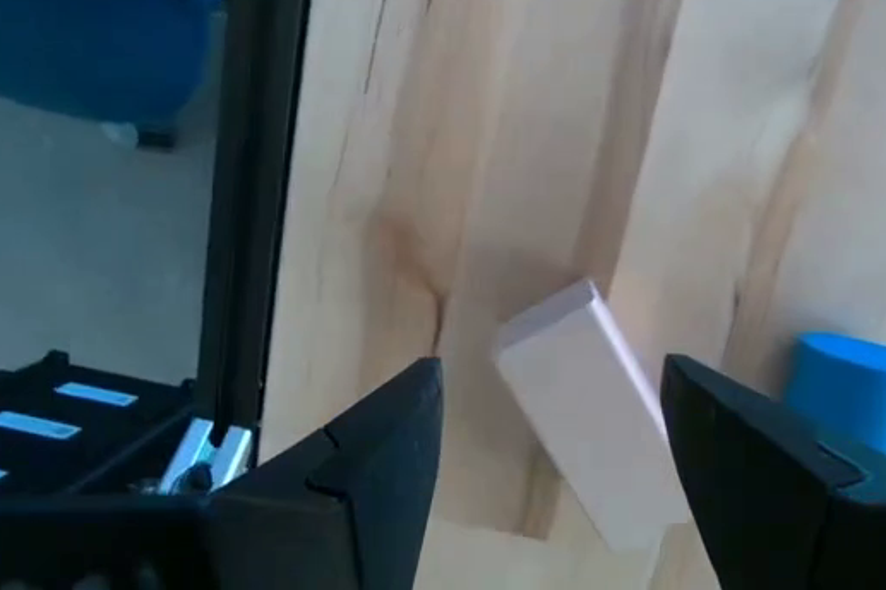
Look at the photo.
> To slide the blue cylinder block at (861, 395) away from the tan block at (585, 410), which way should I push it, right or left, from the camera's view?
right
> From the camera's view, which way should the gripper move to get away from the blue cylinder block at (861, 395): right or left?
left
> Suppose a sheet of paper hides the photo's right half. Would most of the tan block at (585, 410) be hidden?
yes
